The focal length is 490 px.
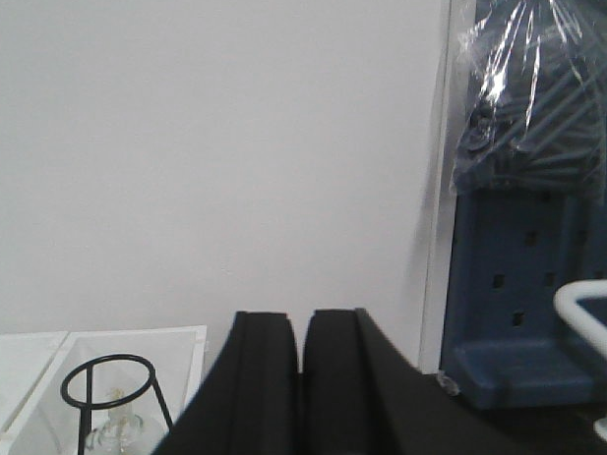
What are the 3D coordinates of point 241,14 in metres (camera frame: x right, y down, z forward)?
(-0.071, -0.246, 0.549)

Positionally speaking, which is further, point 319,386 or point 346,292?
point 346,292

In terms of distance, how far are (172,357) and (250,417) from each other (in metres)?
0.54

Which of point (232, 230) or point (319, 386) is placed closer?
point (319, 386)

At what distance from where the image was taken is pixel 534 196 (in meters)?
0.61

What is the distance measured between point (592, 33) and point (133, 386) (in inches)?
24.51

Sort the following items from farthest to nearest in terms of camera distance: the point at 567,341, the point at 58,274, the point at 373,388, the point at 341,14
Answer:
1. the point at 567,341
2. the point at 58,274
3. the point at 341,14
4. the point at 373,388

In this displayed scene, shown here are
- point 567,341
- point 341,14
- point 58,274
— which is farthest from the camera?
point 567,341

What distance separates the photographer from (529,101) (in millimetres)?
525

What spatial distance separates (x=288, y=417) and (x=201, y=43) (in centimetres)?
54.8

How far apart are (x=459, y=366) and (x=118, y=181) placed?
1.613ft

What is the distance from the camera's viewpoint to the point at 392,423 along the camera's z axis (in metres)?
0.07

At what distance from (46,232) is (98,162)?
0.11 meters

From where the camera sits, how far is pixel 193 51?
1.823ft

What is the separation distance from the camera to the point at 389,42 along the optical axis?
0.58 meters

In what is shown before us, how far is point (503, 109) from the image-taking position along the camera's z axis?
0.52 m

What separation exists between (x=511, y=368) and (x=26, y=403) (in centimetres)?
54.3

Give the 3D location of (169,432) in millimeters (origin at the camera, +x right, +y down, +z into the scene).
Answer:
(-20, 30, 72)

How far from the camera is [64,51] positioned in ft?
1.77

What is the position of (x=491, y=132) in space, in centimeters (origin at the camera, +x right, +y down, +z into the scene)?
(20.3, -10.4, 52.4)

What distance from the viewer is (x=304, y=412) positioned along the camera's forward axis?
0.271 ft

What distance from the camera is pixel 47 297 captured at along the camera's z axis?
62.3 centimetres

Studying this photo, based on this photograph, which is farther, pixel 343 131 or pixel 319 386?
pixel 343 131
